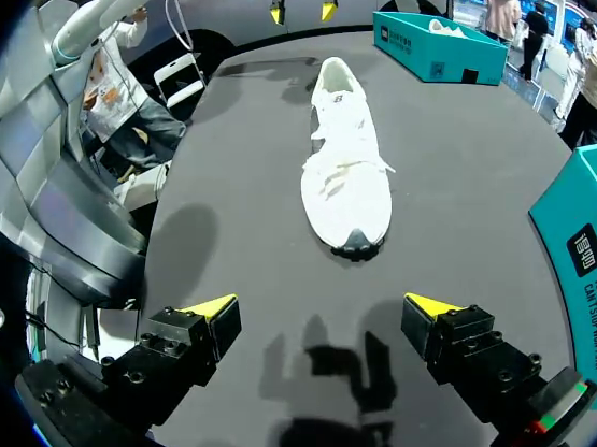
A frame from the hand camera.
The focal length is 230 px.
From where this photo was taken, how far away is the shoe seen at <349, 163> (inches)? Roughly is fine.
~9 in
Out of the spot at <245, 302> and the spot at <485, 86>, which one is the farther away?
The spot at <485, 86>
So how far away from us is the spot at <493, 98> in this picture (inches)? Roughly is fine.
~14 in
whats closer to the camera the spot at <241, 401> or the spot at <354, 44>
The spot at <241, 401>
camera to the spot at <230, 261> distance pls
In inches, please. Roughly is fine.
~11 in
how far away is the spot at <454, 119> from the camera in this shot
In inches, please. Roughly is fine.
~13 in
The shoe seen at <349, 163> to the spot at <245, 302>, how far (inches)? Roughly is fine.
~8 in
